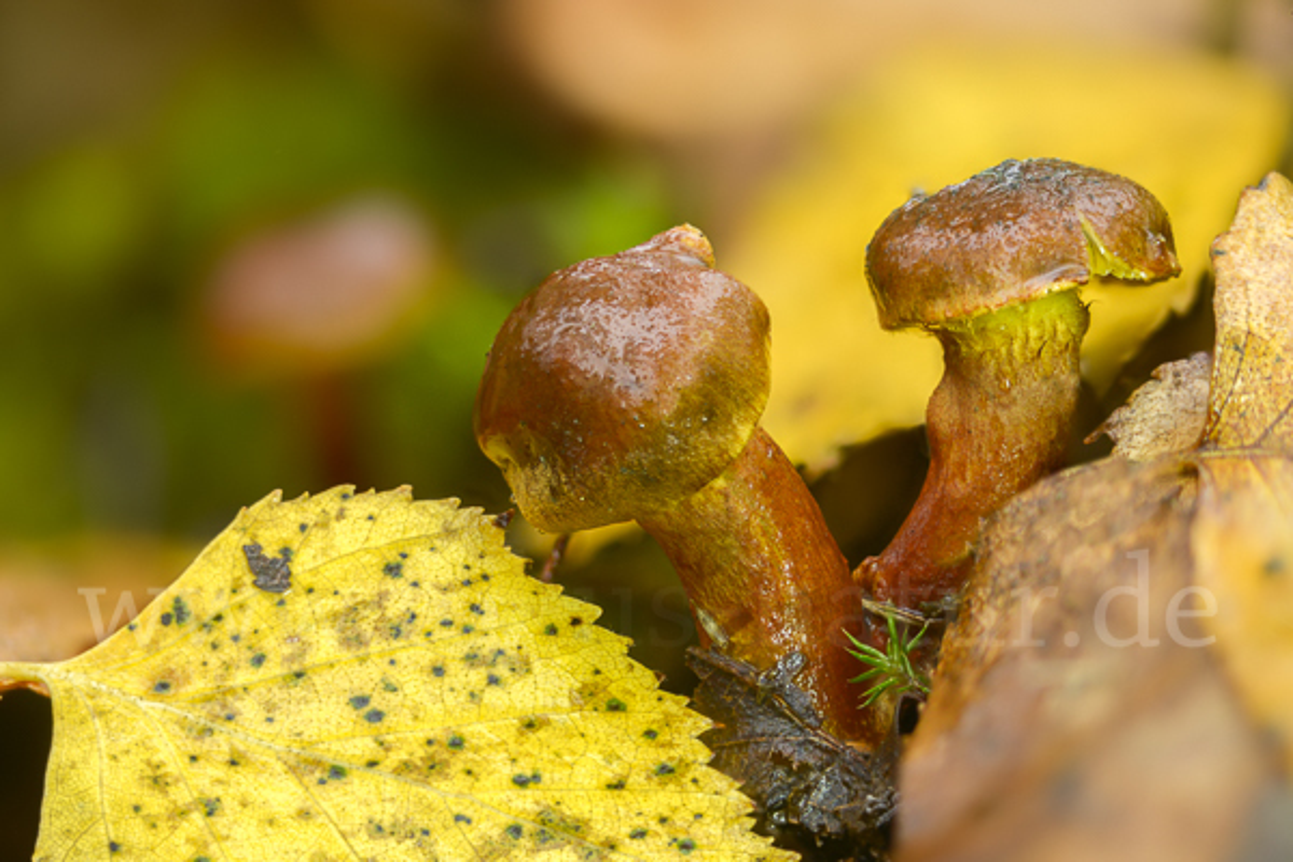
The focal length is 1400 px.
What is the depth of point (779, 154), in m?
0.130
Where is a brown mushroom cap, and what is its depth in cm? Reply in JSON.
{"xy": [1013, 242], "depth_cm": 8.0}
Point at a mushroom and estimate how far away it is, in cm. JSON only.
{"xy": [671, 447], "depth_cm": 7.9}
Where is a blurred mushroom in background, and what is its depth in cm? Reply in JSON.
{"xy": [322, 311], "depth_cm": 13.0}
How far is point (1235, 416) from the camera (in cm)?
7.3
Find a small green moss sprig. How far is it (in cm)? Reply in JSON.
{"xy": [891, 658], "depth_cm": 8.2}
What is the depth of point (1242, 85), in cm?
12.3
